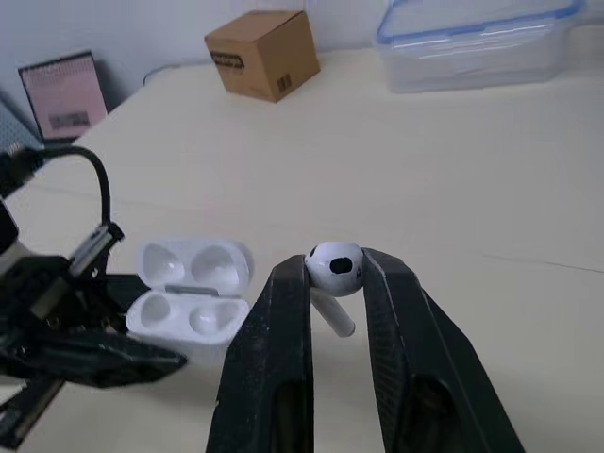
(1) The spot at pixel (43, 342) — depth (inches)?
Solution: ~6.2 inches.
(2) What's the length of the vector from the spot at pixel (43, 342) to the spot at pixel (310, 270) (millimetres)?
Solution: ~137 millimetres.
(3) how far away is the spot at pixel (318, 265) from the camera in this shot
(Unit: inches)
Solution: ~3.7 inches.
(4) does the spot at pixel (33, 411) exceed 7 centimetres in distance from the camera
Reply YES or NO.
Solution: YES.
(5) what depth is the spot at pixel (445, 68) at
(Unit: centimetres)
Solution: ~42.0 centimetres.
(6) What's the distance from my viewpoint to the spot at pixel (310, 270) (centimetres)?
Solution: ~9.4 centimetres.
